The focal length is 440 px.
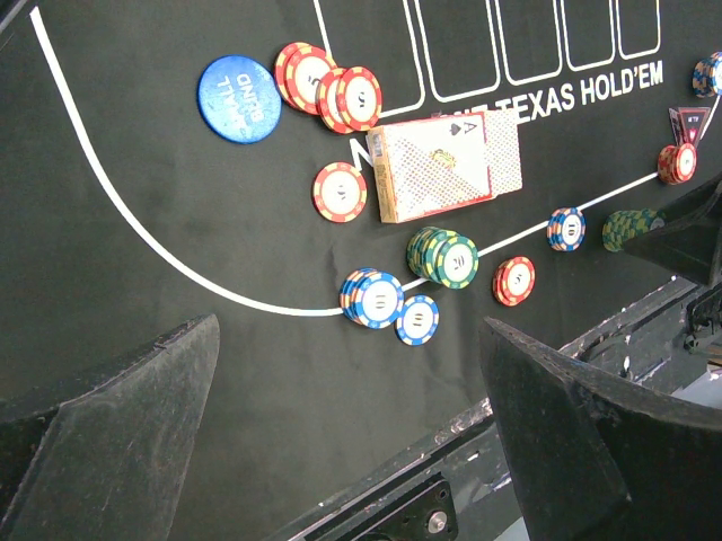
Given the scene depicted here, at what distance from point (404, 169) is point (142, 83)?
0.537 ft

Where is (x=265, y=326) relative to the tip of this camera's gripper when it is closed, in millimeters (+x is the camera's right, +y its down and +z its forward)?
(-55, 16, 139)

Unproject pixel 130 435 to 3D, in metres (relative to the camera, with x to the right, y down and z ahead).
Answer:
(-0.047, 0.034, 0.093)

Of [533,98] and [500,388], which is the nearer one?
[500,388]

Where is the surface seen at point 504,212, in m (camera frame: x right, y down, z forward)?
(0.131, -0.053, 0.379)

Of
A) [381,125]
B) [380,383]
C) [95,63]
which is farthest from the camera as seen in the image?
[380,383]

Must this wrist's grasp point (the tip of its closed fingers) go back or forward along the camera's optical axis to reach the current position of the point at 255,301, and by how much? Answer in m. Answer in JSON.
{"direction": "forward", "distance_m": 0.134}

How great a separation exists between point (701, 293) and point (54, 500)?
0.714 metres

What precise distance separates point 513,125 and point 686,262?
199 mm

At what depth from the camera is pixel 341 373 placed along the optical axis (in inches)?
12.66

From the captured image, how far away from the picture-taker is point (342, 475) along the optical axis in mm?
336

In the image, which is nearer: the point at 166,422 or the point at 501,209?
the point at 166,422

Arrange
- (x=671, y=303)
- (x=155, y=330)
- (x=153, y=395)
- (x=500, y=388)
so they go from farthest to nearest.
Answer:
(x=671, y=303) > (x=155, y=330) > (x=500, y=388) > (x=153, y=395)

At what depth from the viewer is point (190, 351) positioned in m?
0.125

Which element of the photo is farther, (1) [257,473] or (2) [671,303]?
(2) [671,303]

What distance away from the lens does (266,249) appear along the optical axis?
282 millimetres

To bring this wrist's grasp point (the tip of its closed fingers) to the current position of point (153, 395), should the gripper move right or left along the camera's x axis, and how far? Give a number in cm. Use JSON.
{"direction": "left", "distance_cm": 4.5}

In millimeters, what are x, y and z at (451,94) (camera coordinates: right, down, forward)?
(75, -137, 334)

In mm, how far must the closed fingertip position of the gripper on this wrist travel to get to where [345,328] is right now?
170

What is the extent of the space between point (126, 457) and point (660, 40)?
586mm

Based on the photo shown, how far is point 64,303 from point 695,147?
630mm

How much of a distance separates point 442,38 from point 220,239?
219 millimetres

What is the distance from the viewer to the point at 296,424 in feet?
1.015

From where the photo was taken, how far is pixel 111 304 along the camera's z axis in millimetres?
243

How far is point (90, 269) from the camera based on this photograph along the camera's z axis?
23.6 centimetres

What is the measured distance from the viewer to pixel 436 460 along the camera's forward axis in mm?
384

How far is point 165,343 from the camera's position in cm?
11.5
